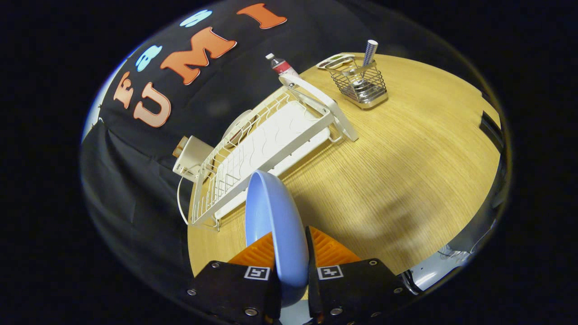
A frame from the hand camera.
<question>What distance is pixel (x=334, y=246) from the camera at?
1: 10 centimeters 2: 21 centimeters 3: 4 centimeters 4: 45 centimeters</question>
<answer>1</answer>
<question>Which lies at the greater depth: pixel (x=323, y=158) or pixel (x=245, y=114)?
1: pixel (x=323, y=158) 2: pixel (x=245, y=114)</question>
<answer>2</answer>
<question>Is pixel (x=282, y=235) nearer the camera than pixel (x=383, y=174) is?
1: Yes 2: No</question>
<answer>1</answer>
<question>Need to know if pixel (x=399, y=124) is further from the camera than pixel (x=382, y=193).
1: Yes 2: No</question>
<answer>1</answer>
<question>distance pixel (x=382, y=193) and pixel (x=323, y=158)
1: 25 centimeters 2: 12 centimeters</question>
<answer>2</answer>
